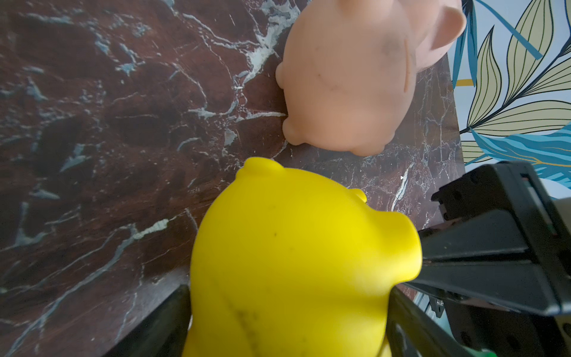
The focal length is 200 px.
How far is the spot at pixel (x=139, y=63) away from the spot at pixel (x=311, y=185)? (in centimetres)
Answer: 13.8
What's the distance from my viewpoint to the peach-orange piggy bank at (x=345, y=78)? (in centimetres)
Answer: 12.8
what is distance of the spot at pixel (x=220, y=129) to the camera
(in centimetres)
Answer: 16.3
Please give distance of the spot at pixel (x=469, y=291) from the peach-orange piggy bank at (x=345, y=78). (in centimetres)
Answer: 12.7
